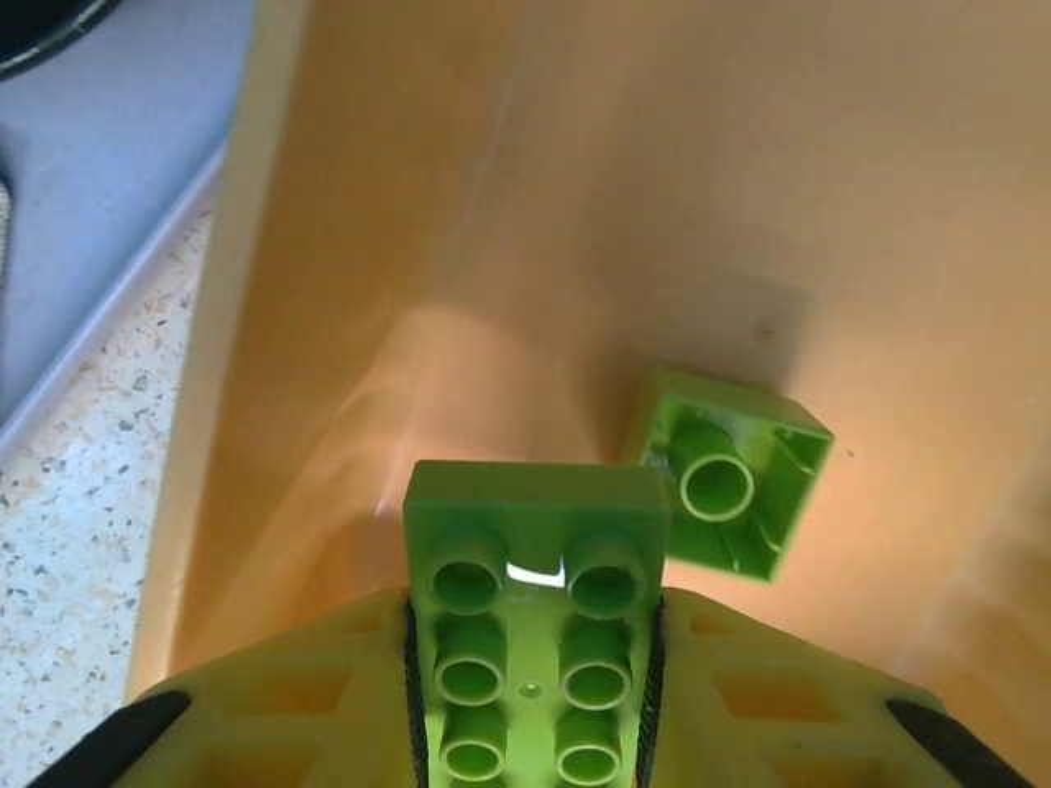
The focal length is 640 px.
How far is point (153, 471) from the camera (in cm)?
15.1
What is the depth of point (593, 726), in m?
0.085
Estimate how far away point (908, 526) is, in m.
0.139
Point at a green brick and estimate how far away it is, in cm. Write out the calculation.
Position in the image: (531, 665)
Edge pixels: (417, 624), (649, 624)
Size in the image = 649 - 417 = 232 px
Actual size: about 2.9 cm
Depth = focal length * actual size / size in the image = 640 * 2.9 / 232 = 8.0 cm
